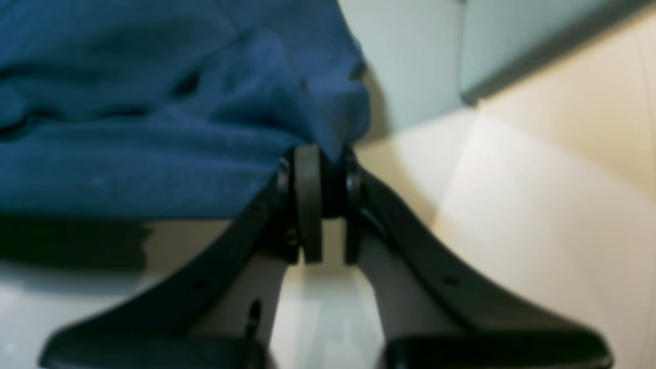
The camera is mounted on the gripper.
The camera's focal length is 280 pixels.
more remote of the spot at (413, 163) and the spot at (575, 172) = spot at (575, 172)
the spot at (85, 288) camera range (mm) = 166
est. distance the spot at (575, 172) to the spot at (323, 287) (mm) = 292
